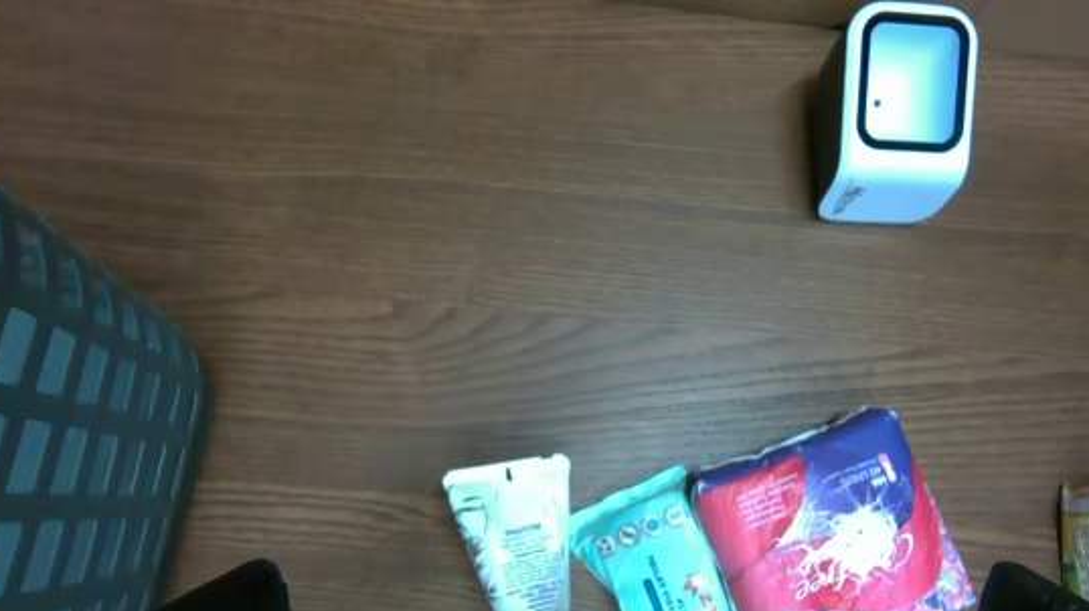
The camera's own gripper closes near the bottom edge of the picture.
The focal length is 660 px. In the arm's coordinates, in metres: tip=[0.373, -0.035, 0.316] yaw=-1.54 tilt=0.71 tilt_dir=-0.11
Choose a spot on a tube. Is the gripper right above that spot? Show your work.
Tube: at (509, 496)
Going straight down, the gripper lands at: (555, 546)
Offset right in the picture ≈ -0.027 m
Offset up in the picture ≈ 0.028 m
Picture right, in the arm's axes = (cos(yaw), sin(yaw)) = (cos(-1.54), sin(-1.54)) = (0.031, -1.000)
Picture up, in the arm's axes = (-sin(yaw), cos(yaw)) = (1.000, 0.031)
Move = offset right × picture right + offset up × picture up = -0.027 × (0.031, -1.000) + 0.028 × (1.000, 0.031) = (0.027, 0.028) m
Goal = tip + move = (0.373, -0.035) + (0.027, 0.028) = (0.400, -0.007) m
Distance to move = √(0.027² + 0.028²) = 0.039 m
Lined up (within 0.02 m)? 0.039 ≥ 0.02, so no
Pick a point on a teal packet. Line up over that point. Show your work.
Teal packet: at (640, 543)
Going straight down, the gripper lands at: (555, 546)
Offset right in the picture ≈ 0.050 m
Offset up in the picture ≈ 0.002 m
Picture right, in the arm's axes = (cos(yaw), sin(yaw)) = (cos(-1.54), sin(-1.54)) = (0.031, -1.000)
Picture up, in the arm's axes = (-sin(yaw), cos(yaw)) = (1.000, 0.031)
Move = offset right × picture right + offset up × picture up = 0.050 × (0.031, -1.000) + 0.002 × (1.000, 0.031) = (0.004, -0.050) m
Goal = tip + move = (0.373, -0.035) + (0.004, -0.050) = (0.377, -0.085) m
Distance to move = √(0.004² + (-0.050)²) = 0.050 m
Lined up before moving (within 0.02 m)? 0.050 ≥ 0.02, so no
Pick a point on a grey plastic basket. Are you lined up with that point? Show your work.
Grey plastic basket: at (90, 393)
Going straight down, the gripper lands at: (555, 546)
Offset right in the picture ≈ -0.204 m
Offset up in the picture ≈ 0.063 m
Picture right, in the arm's axes = (cos(yaw), sin(yaw)) = (cos(-1.54), sin(-1.54)) = (0.031, -1.000)
Picture up, in the arm's axes = (-sin(yaw), cos(yaw)) = (1.000, 0.031)
Move = offset right × picture right + offset up × picture up = -0.204 × (0.031, -1.000) + 0.063 × (1.000, 0.031) = (0.057, 0.206) m
Goal = tip + move = (0.373, -0.035) + (0.057, 0.206) = (0.430, 0.171) m
Distance to move = √(0.057² + 0.206²) = 0.214 m
Lined up (within 0.02 m)? 0.214 ≥ 0.02, so no
